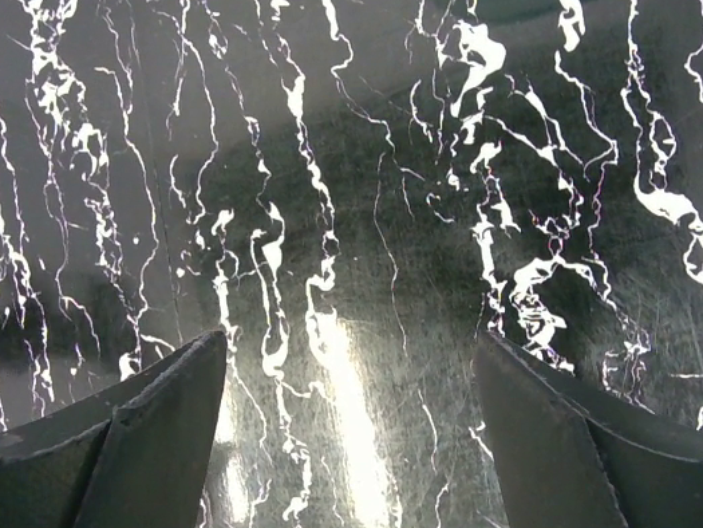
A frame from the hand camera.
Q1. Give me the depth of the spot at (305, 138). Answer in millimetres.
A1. Depth: 361 millimetres.

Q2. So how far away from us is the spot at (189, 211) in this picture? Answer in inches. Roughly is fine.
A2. I'd estimate 15 inches.

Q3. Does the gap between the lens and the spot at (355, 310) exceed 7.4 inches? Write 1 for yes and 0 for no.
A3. 1

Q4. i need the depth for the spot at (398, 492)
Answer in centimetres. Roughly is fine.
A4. Estimated at 34 centimetres.

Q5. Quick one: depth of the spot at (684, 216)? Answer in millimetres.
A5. Around 283 millimetres.

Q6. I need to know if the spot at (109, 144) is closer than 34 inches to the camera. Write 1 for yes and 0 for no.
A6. 1

